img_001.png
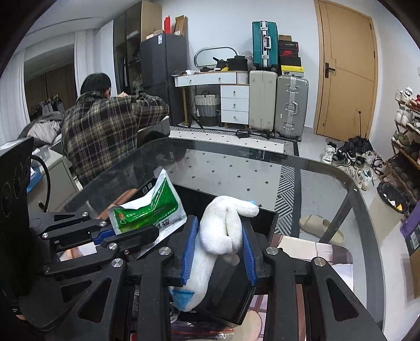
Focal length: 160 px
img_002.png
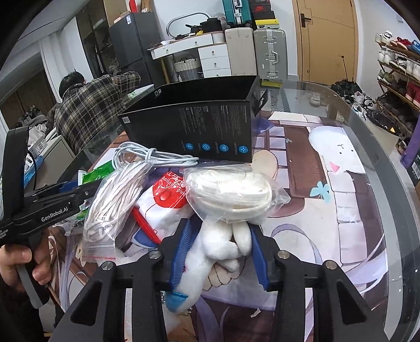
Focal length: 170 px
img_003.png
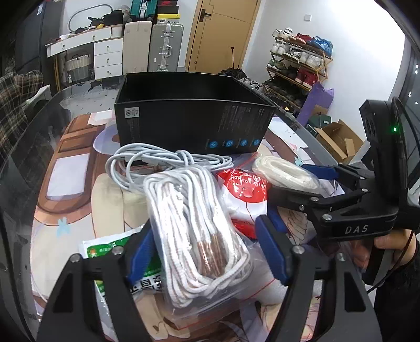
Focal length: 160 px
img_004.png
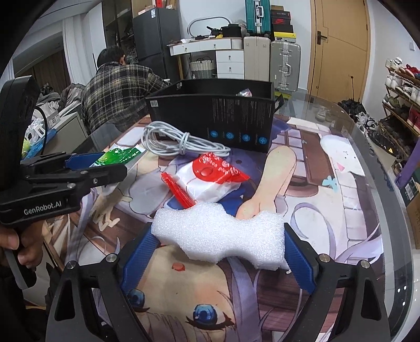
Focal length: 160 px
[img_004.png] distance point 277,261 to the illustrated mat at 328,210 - 0.10 m.
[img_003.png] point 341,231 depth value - 0.08 m.
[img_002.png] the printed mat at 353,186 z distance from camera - 0.13 m.
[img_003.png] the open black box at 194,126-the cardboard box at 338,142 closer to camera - The open black box.
